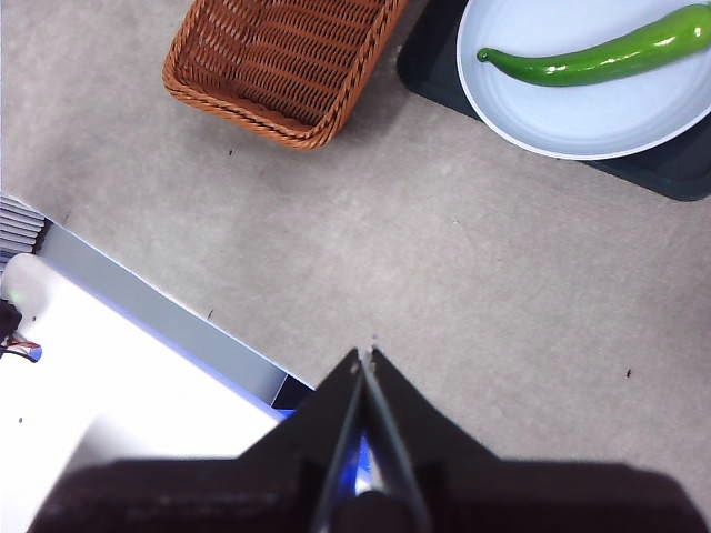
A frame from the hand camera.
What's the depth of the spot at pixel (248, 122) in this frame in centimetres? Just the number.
41.1

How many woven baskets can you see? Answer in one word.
One

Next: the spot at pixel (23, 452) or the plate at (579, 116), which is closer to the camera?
plate at (579, 116)

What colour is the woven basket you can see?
The woven basket is brown.

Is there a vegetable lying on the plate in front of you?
Yes, there is a vegetable lying on the plate.

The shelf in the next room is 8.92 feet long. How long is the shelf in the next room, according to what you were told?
The shelf in the next room is 8.92 feet long.

